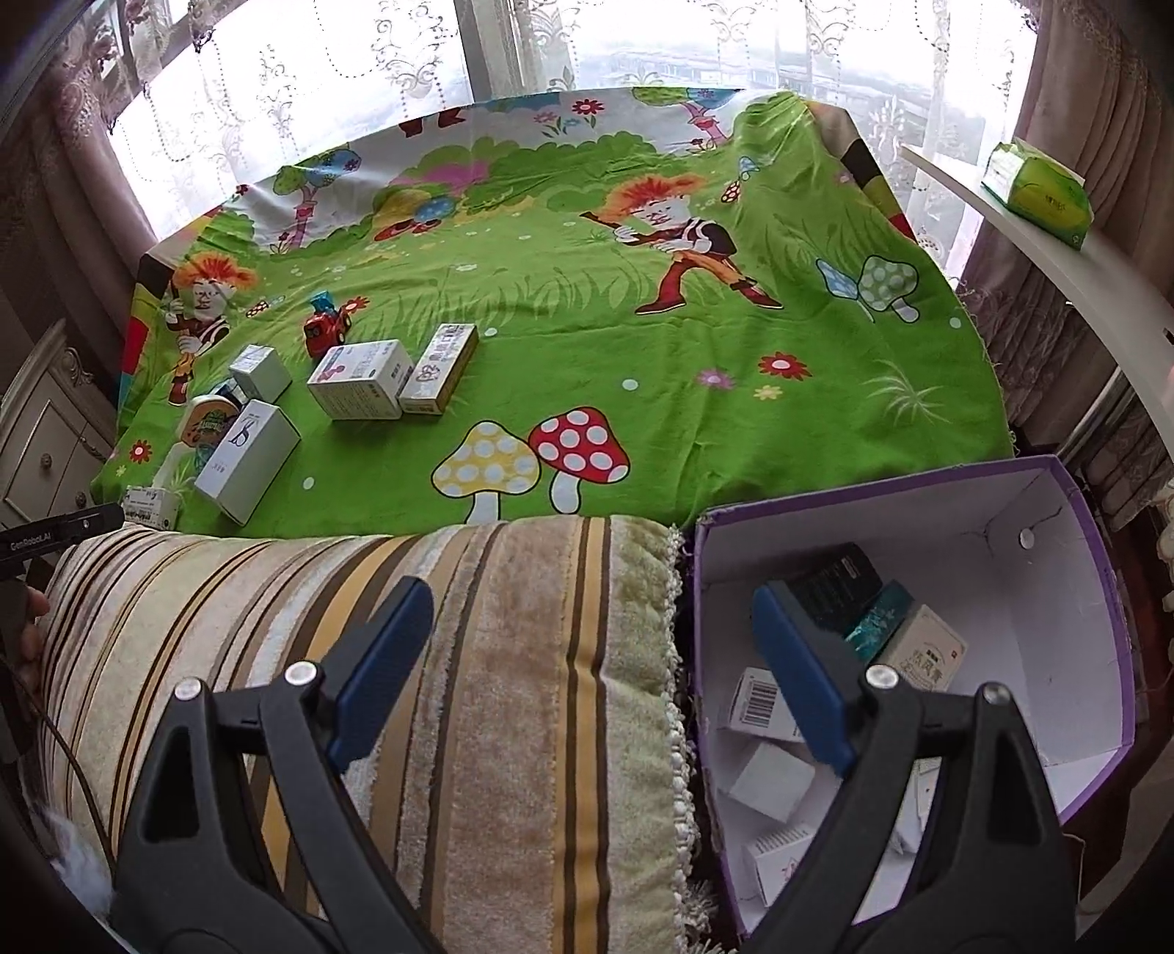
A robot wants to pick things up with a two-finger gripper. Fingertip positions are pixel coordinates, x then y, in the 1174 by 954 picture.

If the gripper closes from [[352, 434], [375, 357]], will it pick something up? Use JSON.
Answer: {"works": true}

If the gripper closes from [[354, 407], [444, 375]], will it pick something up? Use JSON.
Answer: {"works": false, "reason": "too_narrow"}

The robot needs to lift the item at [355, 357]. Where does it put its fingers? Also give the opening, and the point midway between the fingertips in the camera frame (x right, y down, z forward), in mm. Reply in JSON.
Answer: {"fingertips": [[360, 437], [415, 352]], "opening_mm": 83, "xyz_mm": [-143, -45, 290]}

